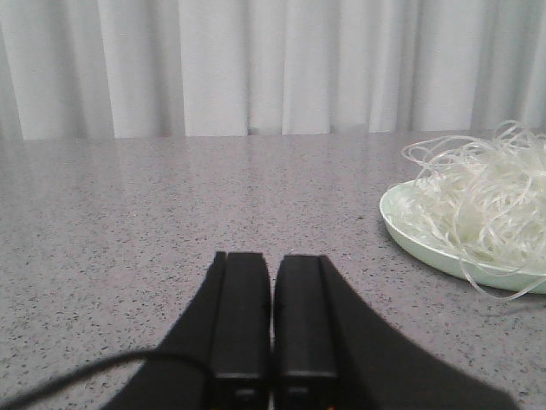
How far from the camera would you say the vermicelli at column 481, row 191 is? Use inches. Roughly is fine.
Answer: Approx. 12 in.
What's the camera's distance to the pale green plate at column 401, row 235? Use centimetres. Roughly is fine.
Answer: Approx. 32 cm.
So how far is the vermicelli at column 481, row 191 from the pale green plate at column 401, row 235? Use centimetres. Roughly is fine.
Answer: Approx. 6 cm.
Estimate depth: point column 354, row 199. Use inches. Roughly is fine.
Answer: Approx. 17 in.
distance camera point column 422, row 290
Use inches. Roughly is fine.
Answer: Approx. 11 in.
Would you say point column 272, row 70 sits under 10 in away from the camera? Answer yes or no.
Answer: No.
